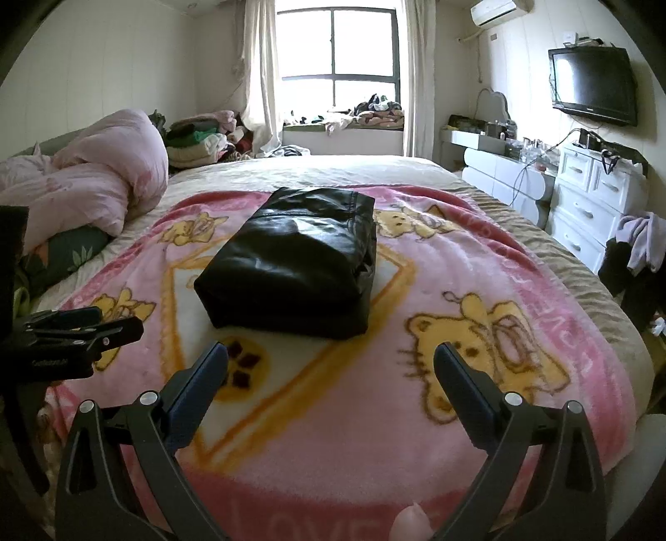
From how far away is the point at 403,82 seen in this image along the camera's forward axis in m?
2.363

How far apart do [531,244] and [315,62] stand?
11.722ft

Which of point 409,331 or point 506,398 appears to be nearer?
point 506,398

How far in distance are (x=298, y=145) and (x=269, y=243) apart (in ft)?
9.253

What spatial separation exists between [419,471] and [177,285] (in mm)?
444

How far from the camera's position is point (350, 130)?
2.597 meters

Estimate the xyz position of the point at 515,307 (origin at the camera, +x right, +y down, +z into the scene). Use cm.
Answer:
(26.9, 5.0, 29.8)

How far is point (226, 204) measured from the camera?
2.542ft

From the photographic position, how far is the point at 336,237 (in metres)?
0.290

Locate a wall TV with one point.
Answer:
(591, 83)

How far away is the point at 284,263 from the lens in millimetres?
279

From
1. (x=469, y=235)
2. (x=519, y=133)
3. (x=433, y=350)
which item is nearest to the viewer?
(x=433, y=350)

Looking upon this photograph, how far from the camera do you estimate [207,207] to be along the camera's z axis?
74.3 centimetres

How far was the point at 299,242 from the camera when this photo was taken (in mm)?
288

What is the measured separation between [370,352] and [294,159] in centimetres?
162.7

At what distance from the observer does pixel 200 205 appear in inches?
30.00

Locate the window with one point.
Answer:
(364, 43)

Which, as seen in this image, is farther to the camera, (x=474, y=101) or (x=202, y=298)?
(x=474, y=101)

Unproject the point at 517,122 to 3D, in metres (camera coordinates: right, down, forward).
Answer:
(1.694, -1.375, 1.542)

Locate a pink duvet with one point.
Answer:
(92, 187)
